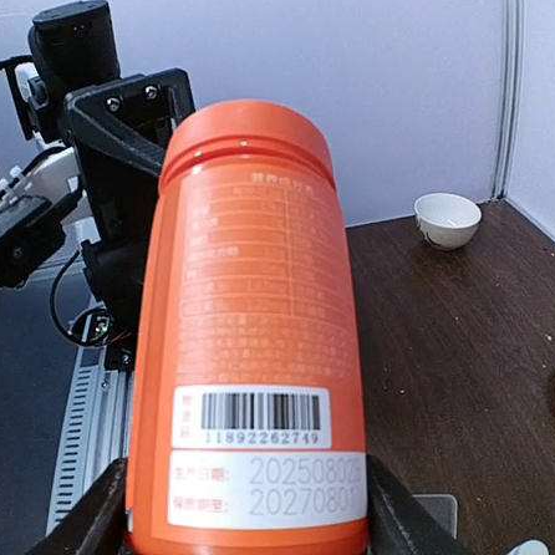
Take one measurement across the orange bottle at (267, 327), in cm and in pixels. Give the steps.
Real span ~ 4.4 cm
Edges: (141, 327), (355, 327)
Span in pixels = 355 - 141 = 214 px
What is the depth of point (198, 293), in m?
0.08
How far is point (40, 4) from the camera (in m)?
0.54
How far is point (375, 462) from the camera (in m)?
0.09
